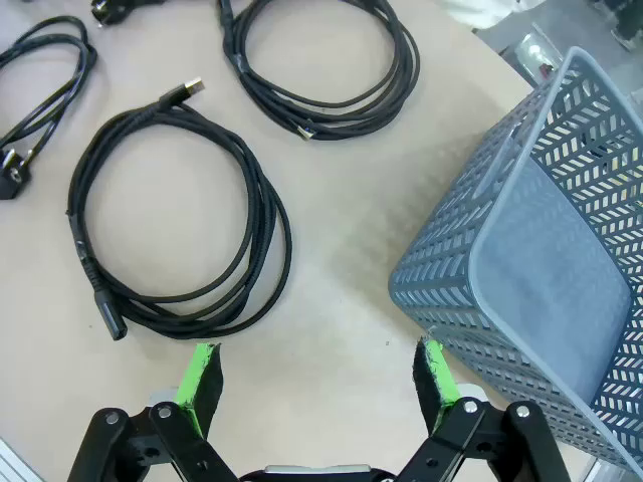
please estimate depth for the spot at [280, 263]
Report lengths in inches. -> About 10.0in from the camera.
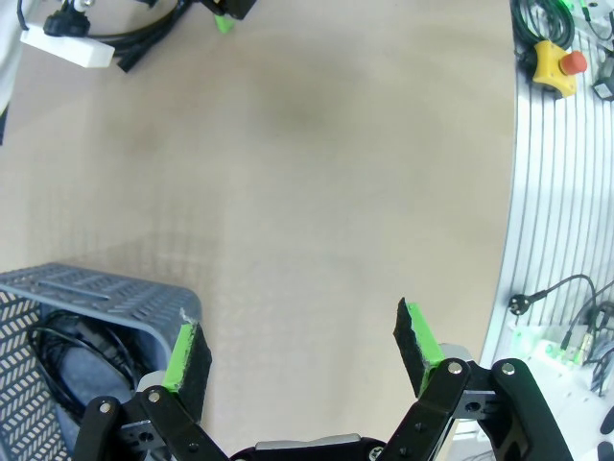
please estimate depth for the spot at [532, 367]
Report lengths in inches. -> About 18.8in from the camera.
